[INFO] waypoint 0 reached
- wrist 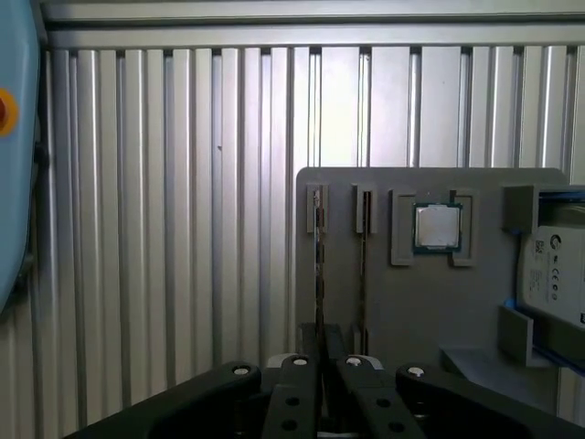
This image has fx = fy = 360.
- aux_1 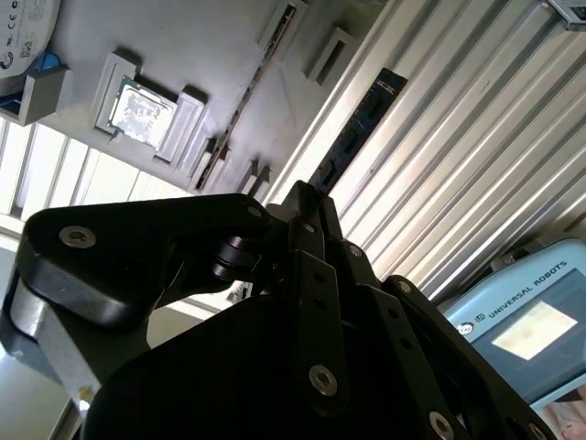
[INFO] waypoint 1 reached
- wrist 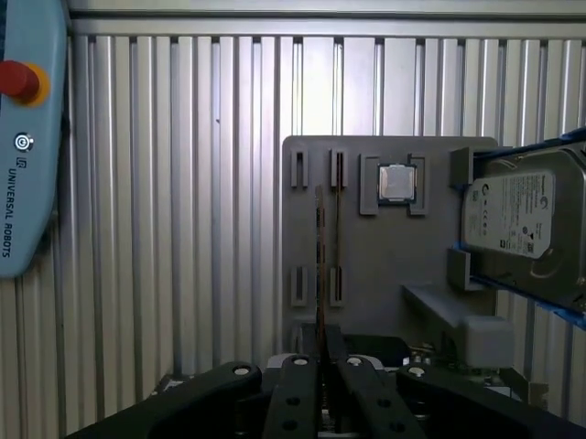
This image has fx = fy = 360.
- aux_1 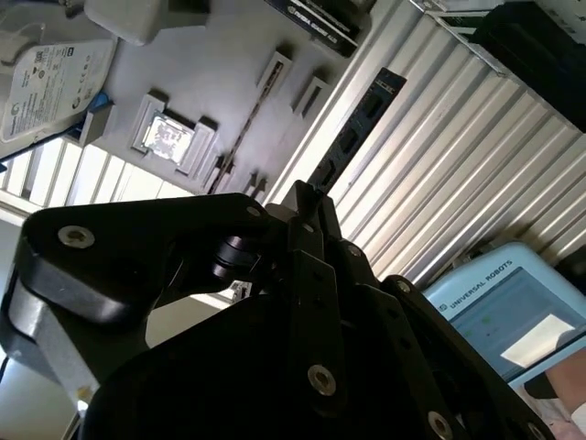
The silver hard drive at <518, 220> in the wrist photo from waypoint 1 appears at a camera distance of 260 millimeters.
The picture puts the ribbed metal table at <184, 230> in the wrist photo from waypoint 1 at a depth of 352 millimeters.
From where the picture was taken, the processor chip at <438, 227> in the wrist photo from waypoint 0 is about 269 millimeters away.
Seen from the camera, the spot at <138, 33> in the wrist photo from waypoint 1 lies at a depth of 342 millimeters.
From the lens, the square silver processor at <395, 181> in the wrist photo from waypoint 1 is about 332 millimeters away.
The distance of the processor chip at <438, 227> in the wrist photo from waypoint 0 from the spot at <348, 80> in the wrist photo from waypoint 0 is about 133 millimeters.
